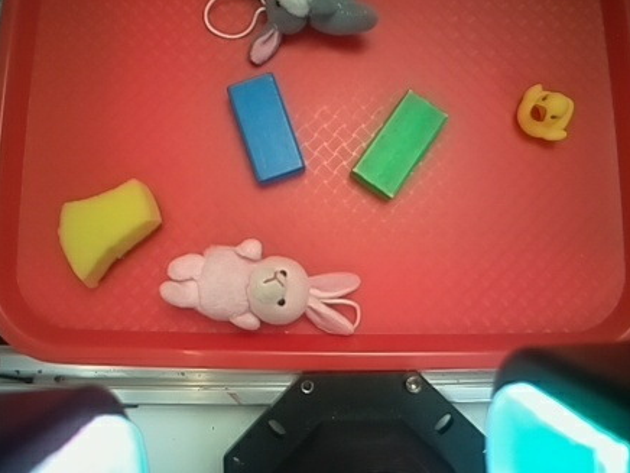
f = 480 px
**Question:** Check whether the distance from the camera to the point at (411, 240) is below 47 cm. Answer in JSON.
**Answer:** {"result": true}

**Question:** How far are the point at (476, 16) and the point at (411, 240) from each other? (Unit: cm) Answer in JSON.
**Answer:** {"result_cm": 15.1}

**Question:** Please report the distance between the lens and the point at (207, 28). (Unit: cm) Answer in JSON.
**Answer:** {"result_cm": 28.9}

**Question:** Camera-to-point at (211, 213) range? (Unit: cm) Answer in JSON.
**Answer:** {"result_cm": 28.4}

